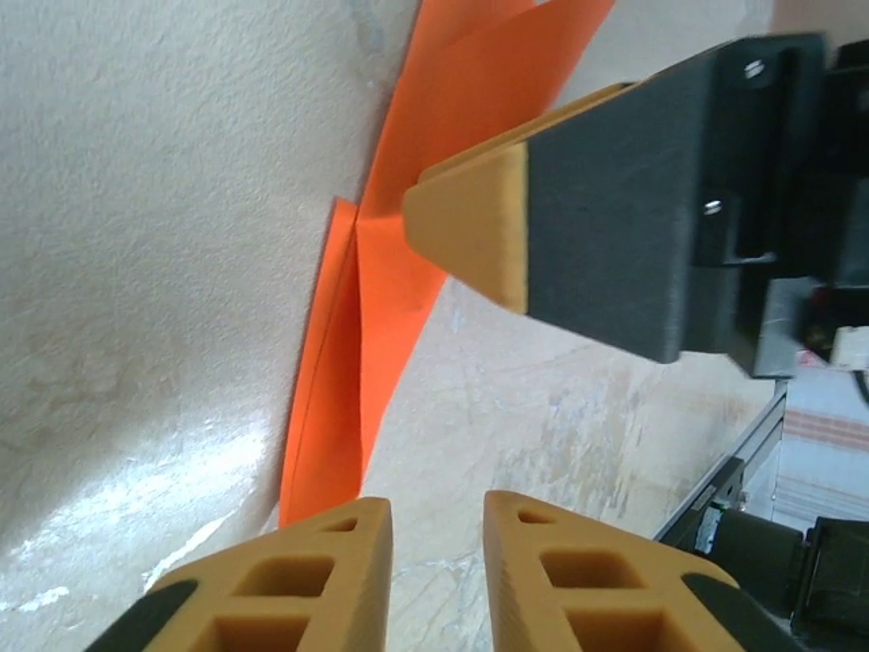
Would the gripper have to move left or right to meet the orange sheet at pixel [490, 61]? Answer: Right, judging by the image.
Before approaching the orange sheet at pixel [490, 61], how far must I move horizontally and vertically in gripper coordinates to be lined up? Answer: You'd move 0.7 in to the right and 2.9 in up.
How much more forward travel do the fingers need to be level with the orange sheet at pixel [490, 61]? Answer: Looks like 4.4 in.
